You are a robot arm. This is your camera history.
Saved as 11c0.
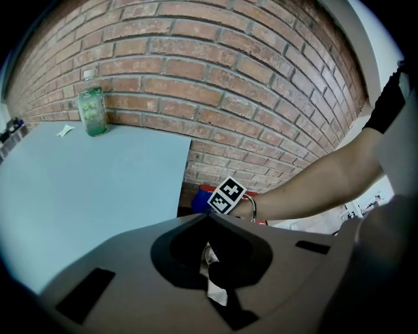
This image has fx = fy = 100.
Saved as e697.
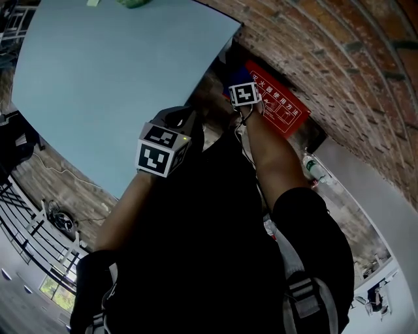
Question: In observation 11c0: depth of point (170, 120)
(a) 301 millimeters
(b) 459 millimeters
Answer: a

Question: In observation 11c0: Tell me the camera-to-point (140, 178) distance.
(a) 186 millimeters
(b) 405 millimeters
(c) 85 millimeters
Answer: a

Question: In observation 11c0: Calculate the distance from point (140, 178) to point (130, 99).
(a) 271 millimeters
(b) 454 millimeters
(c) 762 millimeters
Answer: a

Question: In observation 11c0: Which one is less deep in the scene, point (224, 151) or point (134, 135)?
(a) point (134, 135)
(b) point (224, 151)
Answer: a

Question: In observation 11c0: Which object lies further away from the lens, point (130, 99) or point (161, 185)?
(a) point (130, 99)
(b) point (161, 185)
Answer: a

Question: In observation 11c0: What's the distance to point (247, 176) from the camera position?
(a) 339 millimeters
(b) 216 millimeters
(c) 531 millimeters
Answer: c

